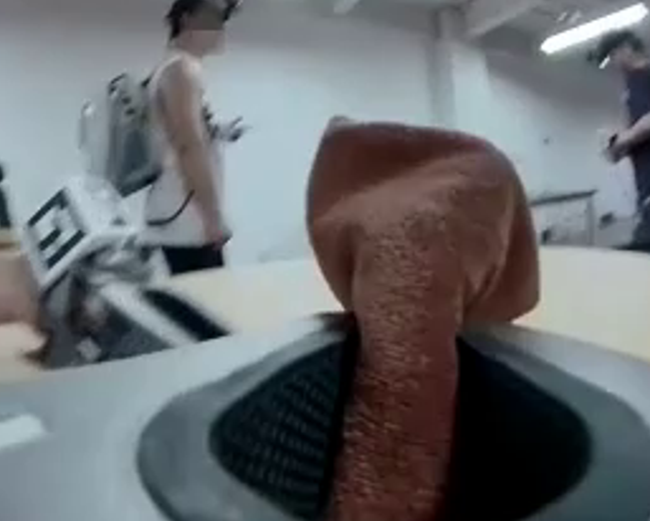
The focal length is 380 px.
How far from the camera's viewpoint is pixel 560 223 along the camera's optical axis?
14.459ft

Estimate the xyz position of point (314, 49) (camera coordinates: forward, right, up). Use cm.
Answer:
(337.0, -16.8, 203.4)

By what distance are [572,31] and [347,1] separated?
2.407 m

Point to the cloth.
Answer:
(410, 244)

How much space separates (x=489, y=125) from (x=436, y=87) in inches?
31.54

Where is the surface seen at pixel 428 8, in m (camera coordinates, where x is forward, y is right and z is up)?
(3.690, 1.159, 2.932)

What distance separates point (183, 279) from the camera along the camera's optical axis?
81.7cm

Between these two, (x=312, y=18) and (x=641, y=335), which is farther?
(x=312, y=18)

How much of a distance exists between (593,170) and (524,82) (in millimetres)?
1939

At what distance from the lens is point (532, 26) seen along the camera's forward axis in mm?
3916

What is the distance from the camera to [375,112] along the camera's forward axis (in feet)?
12.147

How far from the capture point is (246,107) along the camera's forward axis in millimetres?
3273

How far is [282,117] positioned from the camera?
11.129 ft

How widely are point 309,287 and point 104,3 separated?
350.0 centimetres

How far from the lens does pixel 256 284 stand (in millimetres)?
761

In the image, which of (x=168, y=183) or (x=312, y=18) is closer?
(x=168, y=183)

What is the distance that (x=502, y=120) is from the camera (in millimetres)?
4116

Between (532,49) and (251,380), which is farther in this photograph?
(532,49)
